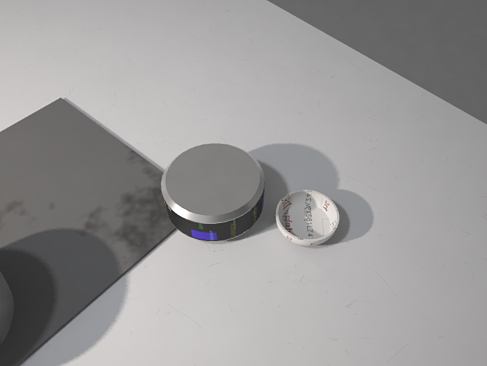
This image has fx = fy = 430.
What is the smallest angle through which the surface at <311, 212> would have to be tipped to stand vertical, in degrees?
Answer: Approx. 90°.
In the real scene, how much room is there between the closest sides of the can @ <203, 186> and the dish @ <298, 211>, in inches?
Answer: Approx. 0.5 inches.
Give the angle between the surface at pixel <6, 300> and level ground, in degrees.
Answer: Approx. 83°.
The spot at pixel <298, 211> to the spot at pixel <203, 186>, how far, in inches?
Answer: Approx. 3.4 inches.
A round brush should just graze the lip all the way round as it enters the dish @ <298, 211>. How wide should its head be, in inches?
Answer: Approx. 1.9 inches.
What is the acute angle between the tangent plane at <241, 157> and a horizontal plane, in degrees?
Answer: Approx. 0°.
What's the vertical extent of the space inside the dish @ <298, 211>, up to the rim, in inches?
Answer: Approx. 0.5 inches.
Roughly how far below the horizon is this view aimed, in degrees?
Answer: Approx. 50°.
